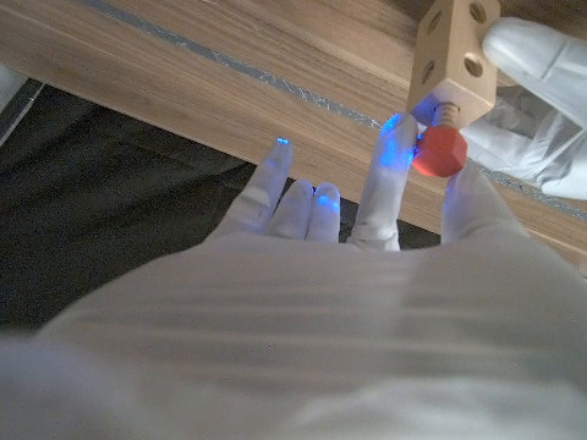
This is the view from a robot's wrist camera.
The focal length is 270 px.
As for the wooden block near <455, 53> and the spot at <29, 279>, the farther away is the spot at <29, 279>.
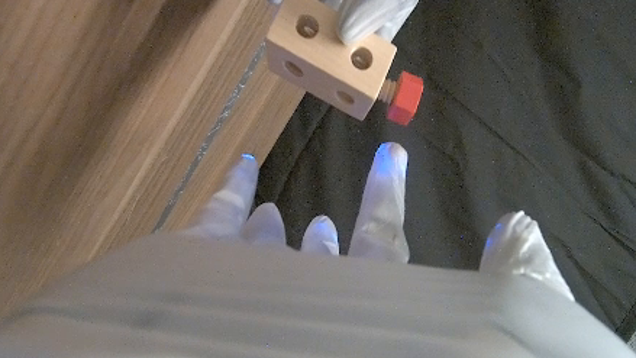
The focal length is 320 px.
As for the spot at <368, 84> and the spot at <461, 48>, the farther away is the spot at <461, 48>.
